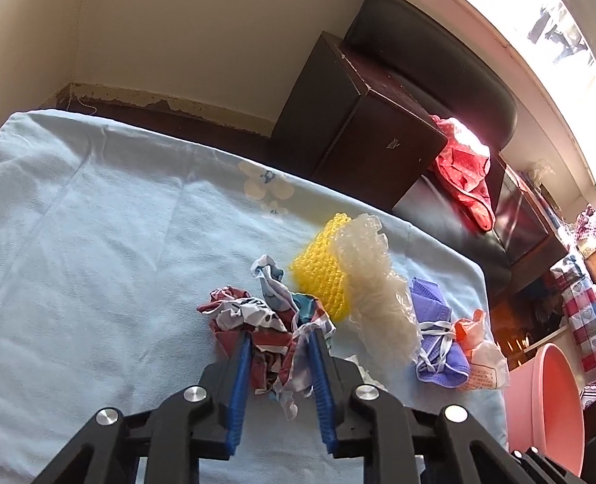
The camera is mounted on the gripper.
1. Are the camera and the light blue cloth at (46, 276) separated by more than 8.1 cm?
yes
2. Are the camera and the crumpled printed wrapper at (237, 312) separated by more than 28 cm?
no
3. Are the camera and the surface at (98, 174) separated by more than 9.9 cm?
yes
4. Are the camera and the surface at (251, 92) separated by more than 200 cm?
no
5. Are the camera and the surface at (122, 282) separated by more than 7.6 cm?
yes
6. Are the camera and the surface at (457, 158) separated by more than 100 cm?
no
